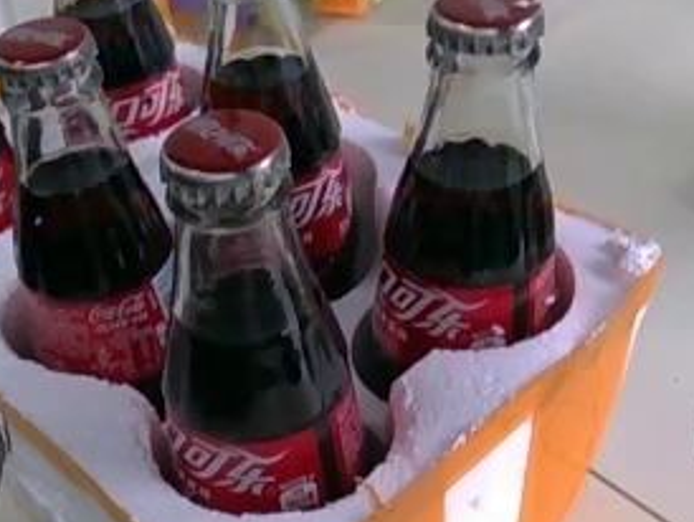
what is distance of pixel (317,338) to the camera
[1] 0.13 metres
[2] 0.07 metres
[3] 0.24 metres
[4] 0.43 metres
3
pixel (267,148) further than 0.3 metres from cam
[1] Yes
[2] No
2
Distance of pixel (290,343) from the lens?
[1] 0.58 metres
[2] 0.23 metres
[3] 0.92 metres
[4] 0.37 metres
2
Is pixel (115,269) in excess of 0.37 metres from the lens?
[1] Yes
[2] No
2
